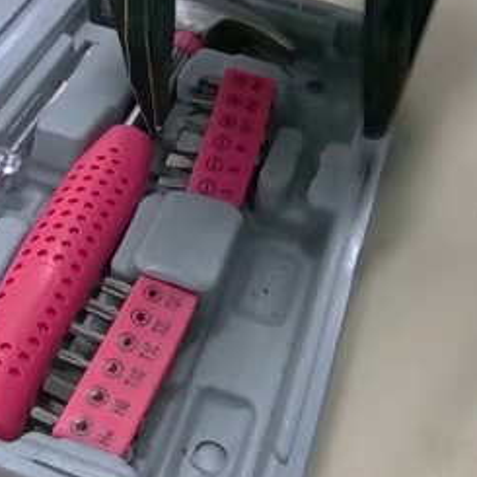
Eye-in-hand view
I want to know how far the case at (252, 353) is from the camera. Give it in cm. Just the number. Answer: 18.8
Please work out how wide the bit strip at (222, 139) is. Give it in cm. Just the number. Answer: 1.7
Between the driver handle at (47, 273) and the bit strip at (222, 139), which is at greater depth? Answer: bit strip
